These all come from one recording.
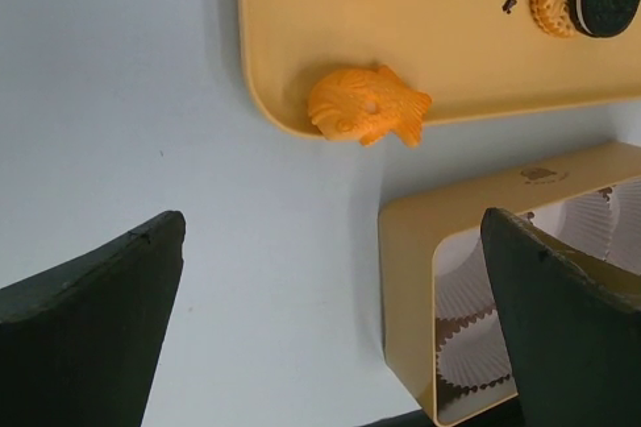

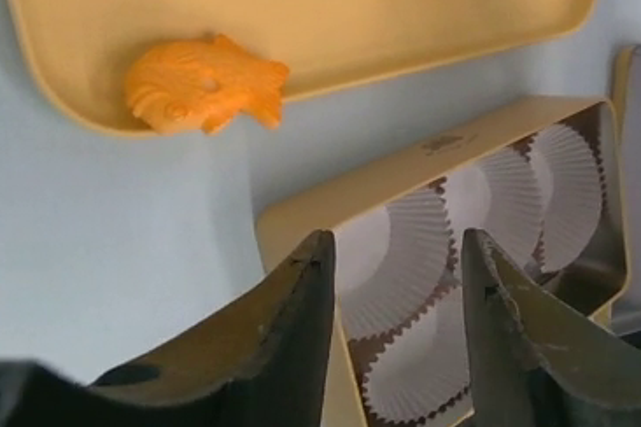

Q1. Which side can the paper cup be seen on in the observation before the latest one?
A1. right

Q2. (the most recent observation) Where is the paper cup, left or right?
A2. right

